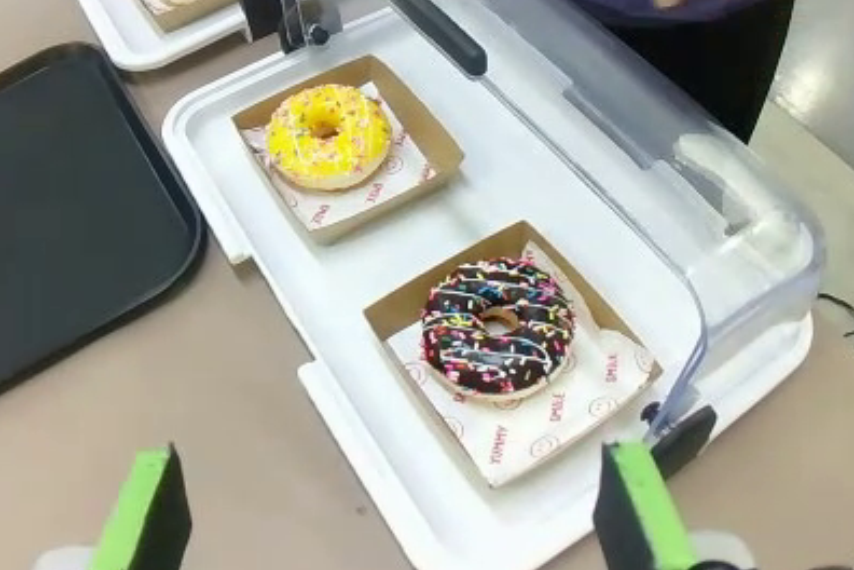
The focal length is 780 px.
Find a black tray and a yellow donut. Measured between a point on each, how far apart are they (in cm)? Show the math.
Black tray: at (37, 216), depth ≈ 60.9 cm
Yellow donut: at (328, 134), depth ≈ 60.5 cm
Gap across the image ≈ 25.2 cm
Depth gap = 60.9 − 60.5 = 0.4 cm
Distance = √(gap across the image² + depth gap²) = √(25.2² + 0.4²) = 25.2 cm
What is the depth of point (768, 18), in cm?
68.0
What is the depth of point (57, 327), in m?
0.542
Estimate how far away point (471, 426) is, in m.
0.454
